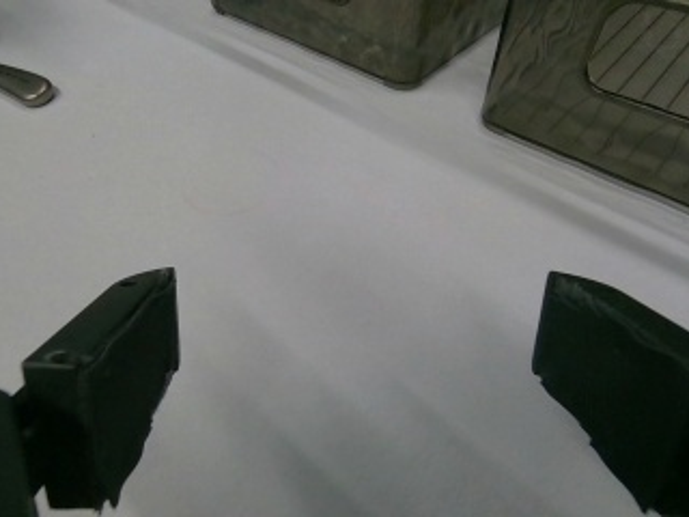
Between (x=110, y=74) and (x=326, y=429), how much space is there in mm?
216

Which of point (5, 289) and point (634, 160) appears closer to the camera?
point (5, 289)

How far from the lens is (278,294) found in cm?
15.0

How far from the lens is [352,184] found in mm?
181

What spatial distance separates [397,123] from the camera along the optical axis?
20.4 cm

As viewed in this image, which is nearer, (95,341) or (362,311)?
(95,341)

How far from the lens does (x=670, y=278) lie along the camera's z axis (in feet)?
0.49

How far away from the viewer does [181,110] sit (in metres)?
0.21

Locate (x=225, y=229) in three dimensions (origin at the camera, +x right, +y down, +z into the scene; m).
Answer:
(-0.044, -0.011, 0.167)

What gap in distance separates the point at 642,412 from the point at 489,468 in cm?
5.4

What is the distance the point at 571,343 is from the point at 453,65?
182 millimetres

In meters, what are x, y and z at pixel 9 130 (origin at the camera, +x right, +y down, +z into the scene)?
(-0.158, -0.061, 0.208)

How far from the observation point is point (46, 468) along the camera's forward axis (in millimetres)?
60

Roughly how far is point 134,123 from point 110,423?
180 millimetres

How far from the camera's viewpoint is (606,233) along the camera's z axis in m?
0.16

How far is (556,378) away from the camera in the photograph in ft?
0.30

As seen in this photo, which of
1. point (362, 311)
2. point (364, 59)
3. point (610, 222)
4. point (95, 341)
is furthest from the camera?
point (364, 59)

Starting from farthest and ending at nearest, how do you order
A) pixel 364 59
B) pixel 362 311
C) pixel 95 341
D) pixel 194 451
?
1. pixel 364 59
2. pixel 362 311
3. pixel 194 451
4. pixel 95 341

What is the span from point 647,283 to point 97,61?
0.891 ft

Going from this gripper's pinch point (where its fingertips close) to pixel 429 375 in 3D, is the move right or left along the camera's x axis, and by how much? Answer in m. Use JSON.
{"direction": "right", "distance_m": 0.023}

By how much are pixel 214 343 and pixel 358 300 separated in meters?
0.05

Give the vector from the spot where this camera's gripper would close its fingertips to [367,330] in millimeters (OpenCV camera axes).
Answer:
(6, 15, 28)

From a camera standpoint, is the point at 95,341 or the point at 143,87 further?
the point at 143,87

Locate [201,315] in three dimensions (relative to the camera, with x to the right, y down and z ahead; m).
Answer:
(-0.045, 0.018, 0.145)

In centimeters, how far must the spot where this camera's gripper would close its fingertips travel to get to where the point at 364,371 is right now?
3.3

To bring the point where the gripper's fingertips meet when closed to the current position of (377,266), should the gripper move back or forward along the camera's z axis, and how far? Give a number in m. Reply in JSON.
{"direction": "forward", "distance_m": 0.043}

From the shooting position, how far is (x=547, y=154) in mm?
191
